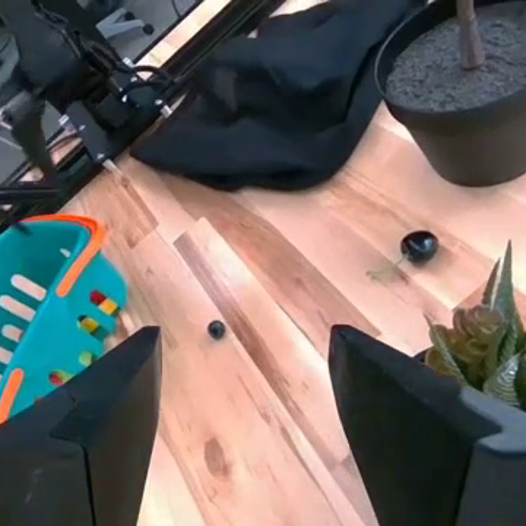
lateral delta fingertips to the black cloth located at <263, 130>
right by 4.7 centimetres
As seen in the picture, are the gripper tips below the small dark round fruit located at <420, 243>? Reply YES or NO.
YES
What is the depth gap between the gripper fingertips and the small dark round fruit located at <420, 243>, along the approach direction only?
22.6 centimetres
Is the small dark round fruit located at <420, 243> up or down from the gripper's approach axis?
down
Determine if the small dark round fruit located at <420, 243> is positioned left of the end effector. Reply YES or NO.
NO
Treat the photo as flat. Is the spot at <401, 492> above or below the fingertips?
below
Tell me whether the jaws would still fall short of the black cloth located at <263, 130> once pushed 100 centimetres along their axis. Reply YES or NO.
NO
